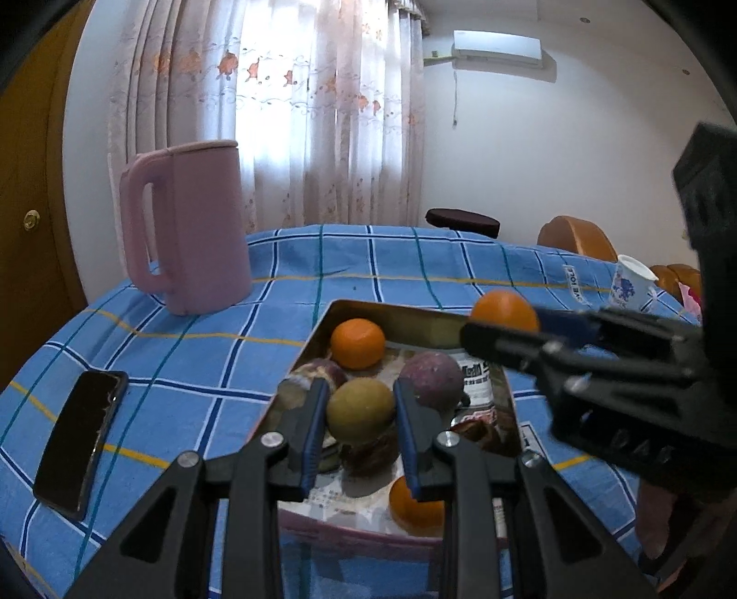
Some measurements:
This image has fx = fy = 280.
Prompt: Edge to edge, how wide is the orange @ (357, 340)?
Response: My estimate is 4.7 centimeters.

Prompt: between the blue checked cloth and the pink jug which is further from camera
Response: the pink jug

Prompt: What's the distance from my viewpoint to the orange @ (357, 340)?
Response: That's 23.1 centimeters.

